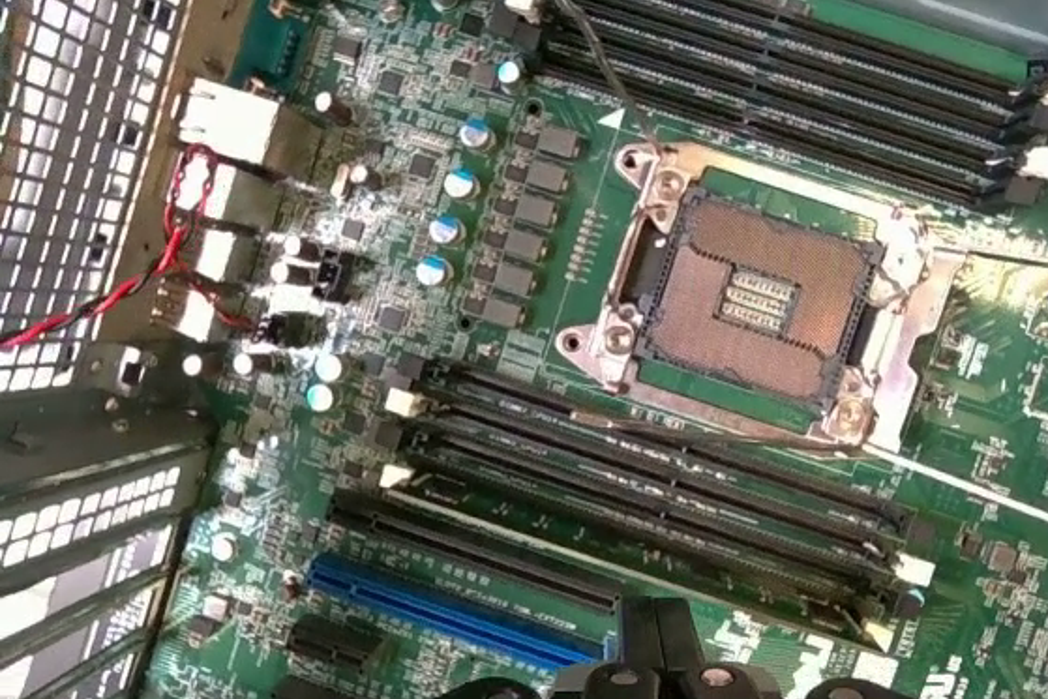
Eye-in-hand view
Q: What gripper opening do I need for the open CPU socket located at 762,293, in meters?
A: The open CPU socket located at 762,293 is roughly 0.058 m across.
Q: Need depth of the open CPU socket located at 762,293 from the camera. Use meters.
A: The z-distance from the camera to the open CPU socket located at 762,293 is 0.216 m.
